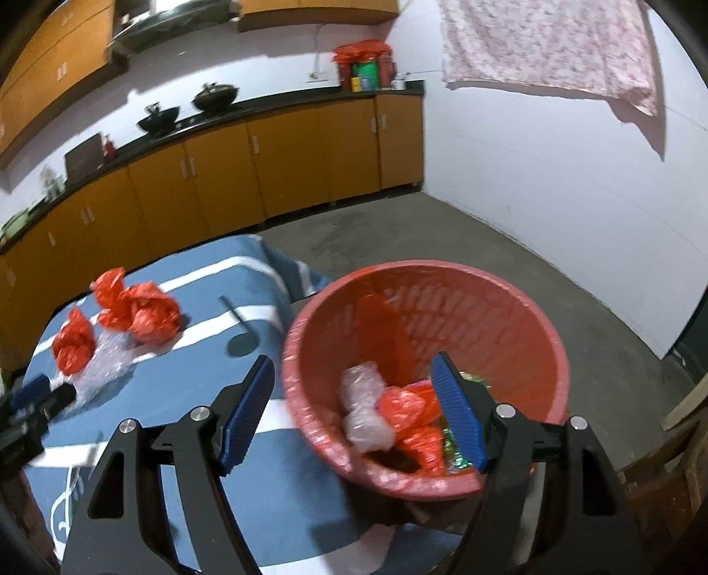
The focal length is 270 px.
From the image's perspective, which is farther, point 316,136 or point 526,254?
point 316,136

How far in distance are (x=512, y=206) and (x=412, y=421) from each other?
1.368 m

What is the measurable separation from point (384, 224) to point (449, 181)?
0.573 m

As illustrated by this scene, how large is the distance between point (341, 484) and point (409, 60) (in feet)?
7.149

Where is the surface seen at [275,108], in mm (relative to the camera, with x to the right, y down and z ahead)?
(-438, -997, 1222)

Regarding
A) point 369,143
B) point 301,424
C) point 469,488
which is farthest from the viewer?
point 369,143

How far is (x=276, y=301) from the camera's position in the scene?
1.106 ft

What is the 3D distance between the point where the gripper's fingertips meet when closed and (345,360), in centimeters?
22.0

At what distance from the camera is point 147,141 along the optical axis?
50.83 inches

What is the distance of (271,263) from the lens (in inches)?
20.90

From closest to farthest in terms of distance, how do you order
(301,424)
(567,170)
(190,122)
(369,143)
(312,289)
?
(301,424) → (312,289) → (567,170) → (190,122) → (369,143)

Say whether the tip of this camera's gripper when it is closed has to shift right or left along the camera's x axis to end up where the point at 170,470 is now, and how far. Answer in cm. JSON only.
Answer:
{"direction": "left", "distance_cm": 15.1}

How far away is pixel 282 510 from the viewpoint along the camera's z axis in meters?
0.135

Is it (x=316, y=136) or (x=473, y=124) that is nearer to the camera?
(x=473, y=124)

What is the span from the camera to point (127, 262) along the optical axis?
1.294 meters

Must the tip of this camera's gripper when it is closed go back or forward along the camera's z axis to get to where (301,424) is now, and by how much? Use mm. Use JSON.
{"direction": "forward", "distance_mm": 52}

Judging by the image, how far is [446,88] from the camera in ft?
4.145

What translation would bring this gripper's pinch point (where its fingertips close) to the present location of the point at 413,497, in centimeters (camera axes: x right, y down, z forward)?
(3.7, 9.8, 0.6)

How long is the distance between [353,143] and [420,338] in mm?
1496

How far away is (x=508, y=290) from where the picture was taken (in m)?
0.285

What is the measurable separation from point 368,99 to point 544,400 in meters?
1.740

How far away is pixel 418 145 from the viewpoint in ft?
5.548

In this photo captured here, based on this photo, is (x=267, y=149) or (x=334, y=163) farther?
(x=334, y=163)

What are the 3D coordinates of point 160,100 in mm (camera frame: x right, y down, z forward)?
(-1373, -1335, 1203)

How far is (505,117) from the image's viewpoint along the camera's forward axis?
1.014m

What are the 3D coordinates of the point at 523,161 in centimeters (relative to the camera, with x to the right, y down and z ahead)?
(82.7, -62.2, 104.4)

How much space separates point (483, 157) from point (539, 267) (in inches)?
26.68
